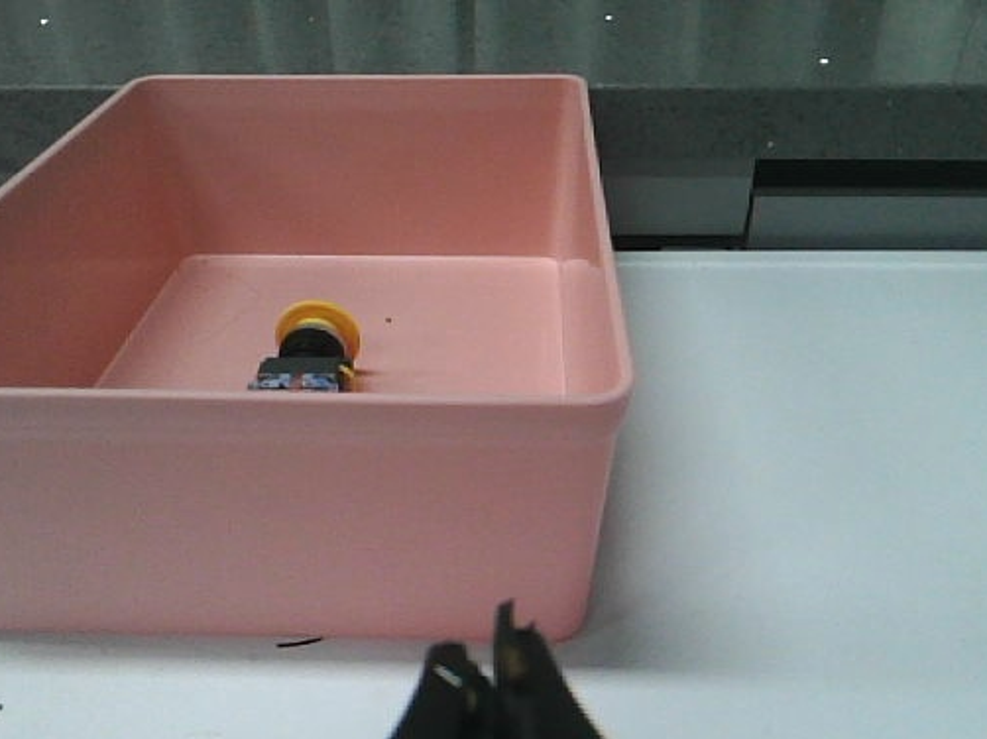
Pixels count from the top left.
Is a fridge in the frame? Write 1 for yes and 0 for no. 0
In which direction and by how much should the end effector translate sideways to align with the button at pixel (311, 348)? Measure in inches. It comes to 2.9 inches to the left.
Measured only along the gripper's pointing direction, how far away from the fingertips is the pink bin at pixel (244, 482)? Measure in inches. Still 6.2 inches.
